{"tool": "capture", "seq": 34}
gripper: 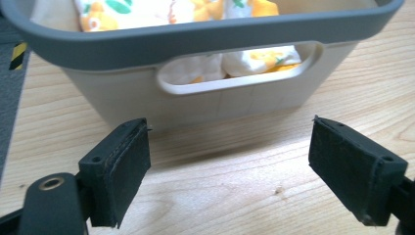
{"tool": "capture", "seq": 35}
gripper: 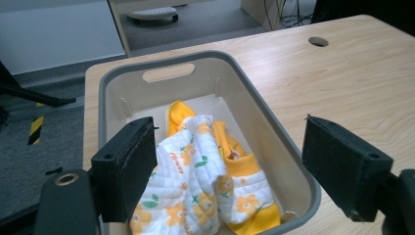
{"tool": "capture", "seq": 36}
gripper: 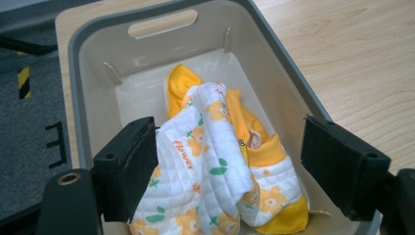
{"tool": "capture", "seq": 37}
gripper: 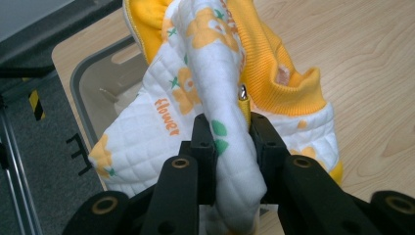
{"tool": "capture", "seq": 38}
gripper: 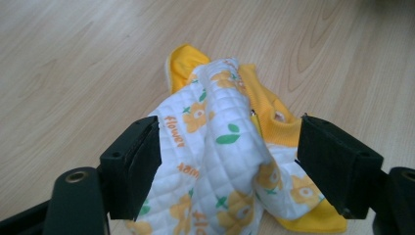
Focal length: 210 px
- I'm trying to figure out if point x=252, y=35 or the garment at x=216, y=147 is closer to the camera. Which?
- the garment at x=216, y=147
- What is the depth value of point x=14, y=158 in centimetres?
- approx. 21.9cm
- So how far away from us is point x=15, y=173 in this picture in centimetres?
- approx. 21.2cm
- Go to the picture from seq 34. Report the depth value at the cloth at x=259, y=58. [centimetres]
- approx. 15.9cm
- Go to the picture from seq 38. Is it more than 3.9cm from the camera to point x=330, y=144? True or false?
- true
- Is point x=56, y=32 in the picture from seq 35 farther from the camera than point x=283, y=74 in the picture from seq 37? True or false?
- true
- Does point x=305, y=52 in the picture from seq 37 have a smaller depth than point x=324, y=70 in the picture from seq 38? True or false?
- false
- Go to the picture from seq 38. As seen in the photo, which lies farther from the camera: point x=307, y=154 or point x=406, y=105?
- point x=406, y=105
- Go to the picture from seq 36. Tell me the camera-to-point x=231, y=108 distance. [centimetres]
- approx. 23.3cm
